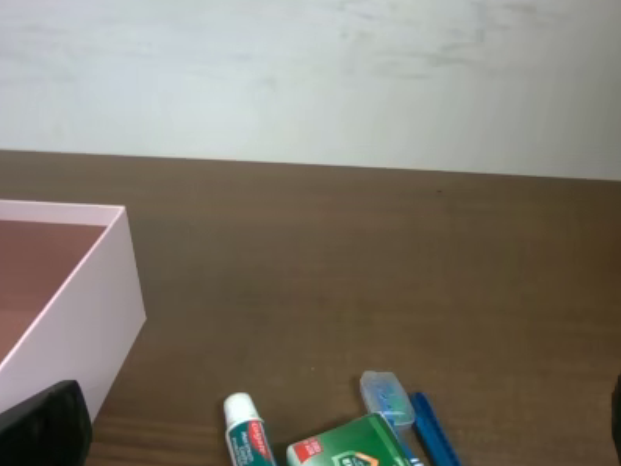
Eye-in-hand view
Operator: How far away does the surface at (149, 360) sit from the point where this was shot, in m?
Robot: Around 0.342 metres
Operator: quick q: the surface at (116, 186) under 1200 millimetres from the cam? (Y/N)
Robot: Y
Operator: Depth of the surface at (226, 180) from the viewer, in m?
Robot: Around 0.588 metres
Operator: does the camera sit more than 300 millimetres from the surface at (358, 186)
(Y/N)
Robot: Y
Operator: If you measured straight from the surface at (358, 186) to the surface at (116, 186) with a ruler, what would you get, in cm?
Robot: Around 27.1 centimetres
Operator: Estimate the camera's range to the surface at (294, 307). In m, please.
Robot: Around 0.394 metres
